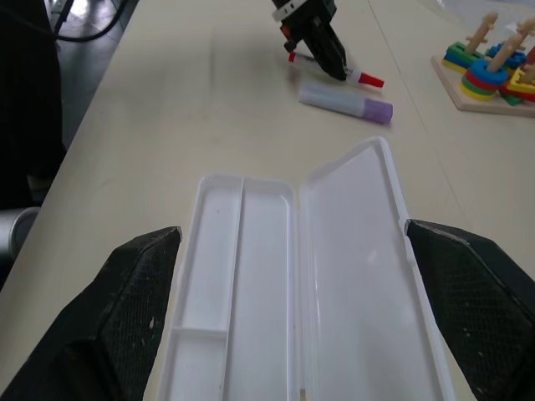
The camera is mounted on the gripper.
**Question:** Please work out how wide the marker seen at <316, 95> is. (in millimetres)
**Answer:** That'd be about 27 millimetres.

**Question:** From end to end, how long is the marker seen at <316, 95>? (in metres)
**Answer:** Probably 0.115 metres.

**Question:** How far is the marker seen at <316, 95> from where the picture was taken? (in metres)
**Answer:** It's about 0.401 metres away.

